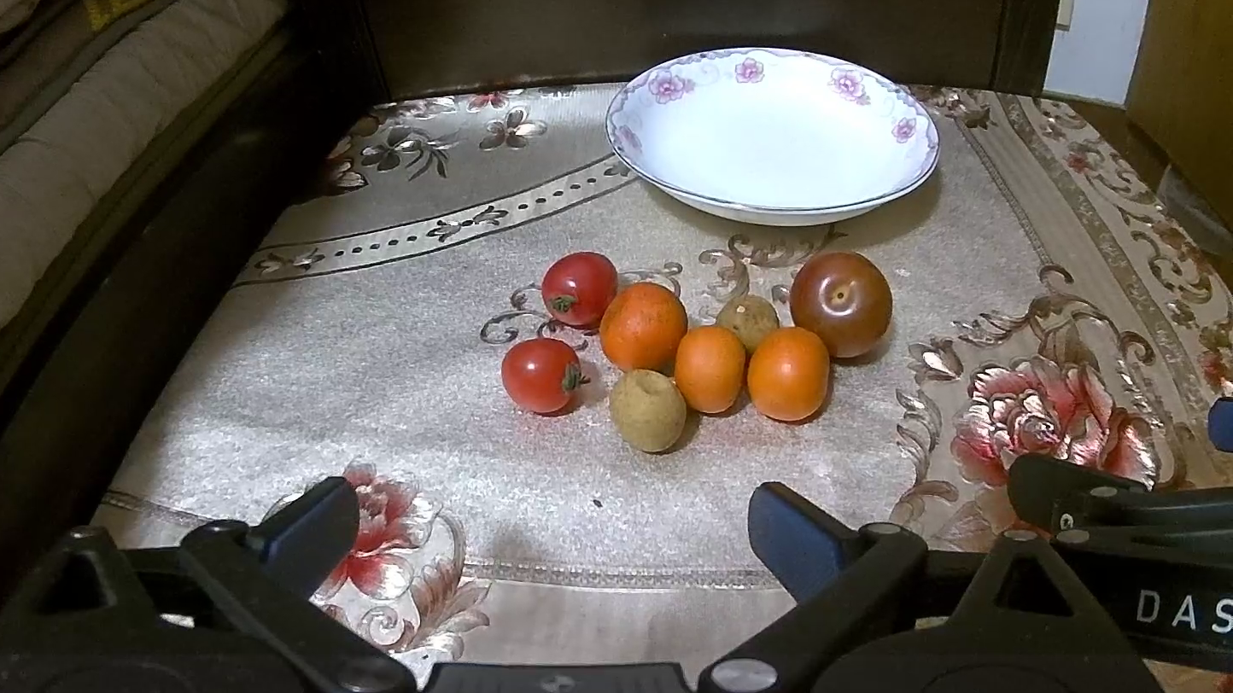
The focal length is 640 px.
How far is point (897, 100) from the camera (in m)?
0.310
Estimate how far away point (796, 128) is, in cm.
34.4
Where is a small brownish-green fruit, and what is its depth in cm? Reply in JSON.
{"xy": [646, 403], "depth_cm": 21.1}
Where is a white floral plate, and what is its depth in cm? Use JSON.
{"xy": [751, 133], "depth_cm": 34.5}
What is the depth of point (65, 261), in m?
0.235
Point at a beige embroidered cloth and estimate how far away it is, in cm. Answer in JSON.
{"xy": [1054, 311], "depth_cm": 22.6}
